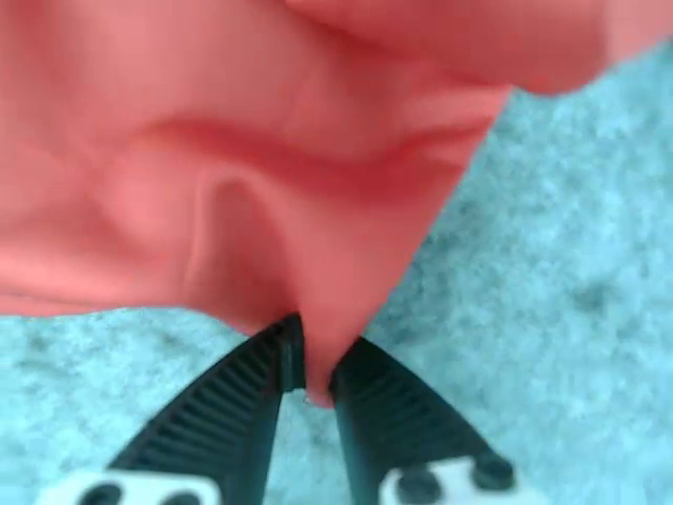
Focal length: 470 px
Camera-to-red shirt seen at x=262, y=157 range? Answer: 11.9 cm
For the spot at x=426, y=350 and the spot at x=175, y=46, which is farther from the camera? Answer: the spot at x=426, y=350
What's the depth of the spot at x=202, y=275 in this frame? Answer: 12.6 cm
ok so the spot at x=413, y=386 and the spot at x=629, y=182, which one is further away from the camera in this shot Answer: the spot at x=629, y=182
